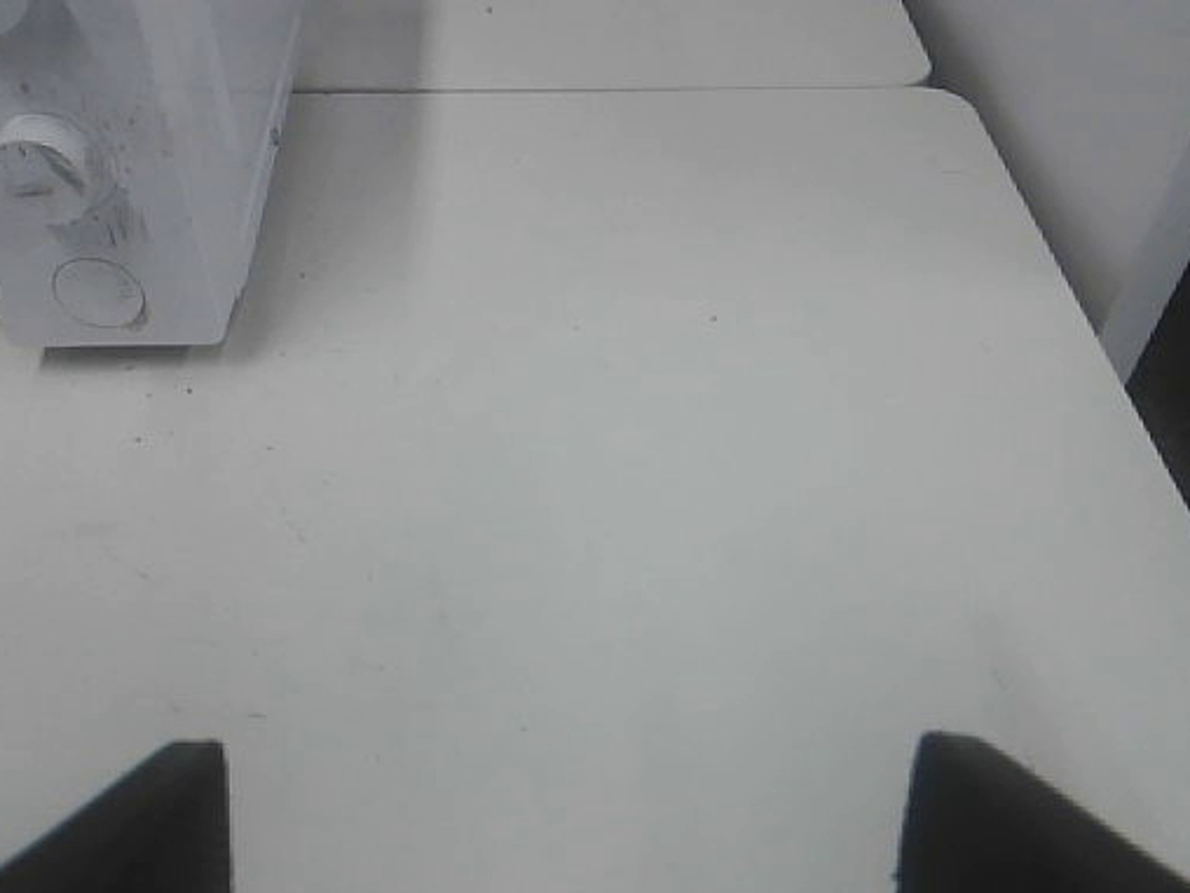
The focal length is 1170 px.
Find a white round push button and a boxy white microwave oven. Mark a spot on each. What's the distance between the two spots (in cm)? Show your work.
White round push button: pixel (101, 294), depth: about 49.3 cm
Boxy white microwave oven: pixel (48, 158), depth: about 42.7 cm
Offset in the image plane: about 3.7 cm
Depth offset = 49.3 - 42.7 = 6.6 cm
Distance = sqrt(offset in the image plane^2 + depth offset^2) = sqrt(3.7^2 + 6.6^2) = 7.6 cm
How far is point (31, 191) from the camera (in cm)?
43.6
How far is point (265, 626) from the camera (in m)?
0.437
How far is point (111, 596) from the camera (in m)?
0.446
